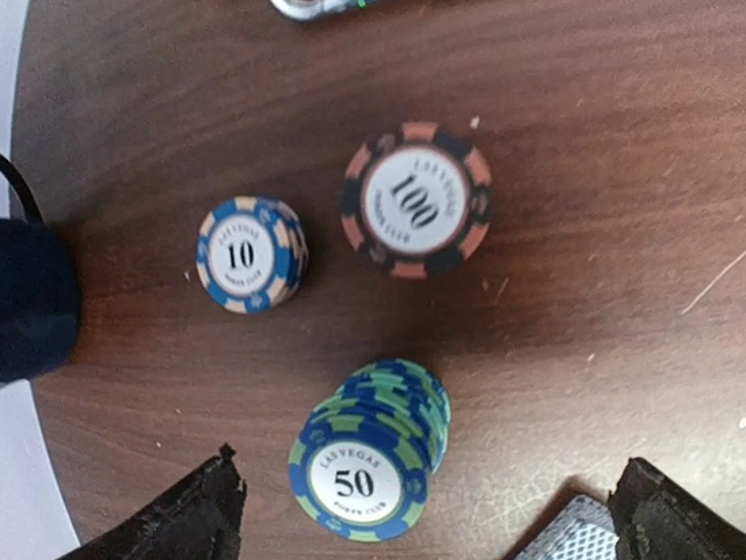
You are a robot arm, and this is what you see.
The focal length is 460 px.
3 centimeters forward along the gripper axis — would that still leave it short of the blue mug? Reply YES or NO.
YES

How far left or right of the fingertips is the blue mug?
About 17.7 centimeters left, I think.

